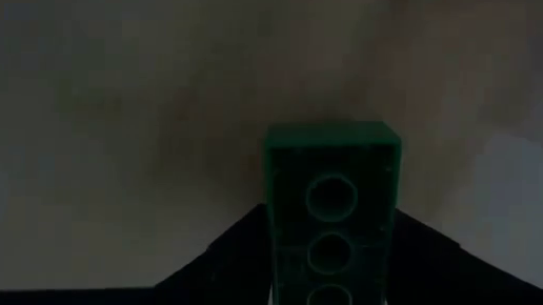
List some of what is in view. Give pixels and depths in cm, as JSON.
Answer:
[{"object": "green brick", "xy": [333, 232], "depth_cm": 8.6}]

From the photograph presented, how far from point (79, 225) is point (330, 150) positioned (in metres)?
0.09

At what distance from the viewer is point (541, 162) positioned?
10.8cm

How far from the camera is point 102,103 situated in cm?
10.5

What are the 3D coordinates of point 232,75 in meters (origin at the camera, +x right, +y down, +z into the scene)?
(-0.011, -0.023, 0.101)

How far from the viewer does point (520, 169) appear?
0.11 m

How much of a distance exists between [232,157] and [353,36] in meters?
0.05

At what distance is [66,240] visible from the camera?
120mm

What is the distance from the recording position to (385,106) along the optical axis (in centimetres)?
10.3

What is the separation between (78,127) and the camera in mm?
107

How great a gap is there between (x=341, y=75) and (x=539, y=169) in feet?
0.25

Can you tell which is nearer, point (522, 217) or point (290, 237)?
point (290, 237)

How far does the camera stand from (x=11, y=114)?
0.11 metres

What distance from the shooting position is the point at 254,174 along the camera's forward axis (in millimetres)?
111

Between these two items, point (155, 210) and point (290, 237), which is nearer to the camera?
point (290, 237)

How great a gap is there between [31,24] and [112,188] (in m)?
0.05

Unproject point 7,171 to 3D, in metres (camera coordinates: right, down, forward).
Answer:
(-0.082, 0.006, 0.112)
